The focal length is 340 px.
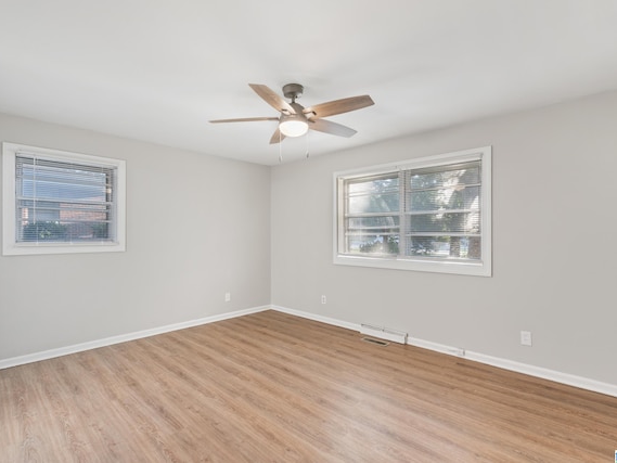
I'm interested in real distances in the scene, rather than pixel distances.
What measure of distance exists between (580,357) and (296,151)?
385 cm

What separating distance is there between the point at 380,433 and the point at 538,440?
1.01m

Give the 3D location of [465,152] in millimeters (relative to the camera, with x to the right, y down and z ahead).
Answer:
(1685, -851, 3675)

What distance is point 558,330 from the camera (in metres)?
3.10

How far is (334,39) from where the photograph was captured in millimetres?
2109

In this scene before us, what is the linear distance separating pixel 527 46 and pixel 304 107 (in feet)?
5.19

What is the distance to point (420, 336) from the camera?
4.03 metres

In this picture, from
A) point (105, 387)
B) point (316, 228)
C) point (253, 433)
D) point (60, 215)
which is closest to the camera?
point (253, 433)

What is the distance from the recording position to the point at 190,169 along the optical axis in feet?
15.6

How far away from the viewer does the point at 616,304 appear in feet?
9.36

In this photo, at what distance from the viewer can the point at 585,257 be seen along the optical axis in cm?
299

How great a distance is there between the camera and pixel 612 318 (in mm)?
2868

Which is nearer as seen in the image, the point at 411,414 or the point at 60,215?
the point at 411,414

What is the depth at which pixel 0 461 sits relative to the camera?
1984 mm

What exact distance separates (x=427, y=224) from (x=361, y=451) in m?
2.67

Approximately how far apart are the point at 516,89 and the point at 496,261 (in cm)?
162

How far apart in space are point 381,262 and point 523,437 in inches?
94.7

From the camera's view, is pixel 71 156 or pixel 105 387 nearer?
pixel 105 387

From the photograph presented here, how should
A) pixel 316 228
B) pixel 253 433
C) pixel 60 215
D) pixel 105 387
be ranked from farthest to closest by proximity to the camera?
pixel 316 228 > pixel 60 215 > pixel 105 387 > pixel 253 433

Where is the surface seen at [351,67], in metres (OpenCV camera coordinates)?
(0.31, -1.18, 2.45)

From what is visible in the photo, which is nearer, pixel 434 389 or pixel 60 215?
pixel 434 389

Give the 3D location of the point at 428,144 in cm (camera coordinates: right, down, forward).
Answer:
(140, -101, 399)

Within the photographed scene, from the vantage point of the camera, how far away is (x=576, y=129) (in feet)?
9.95
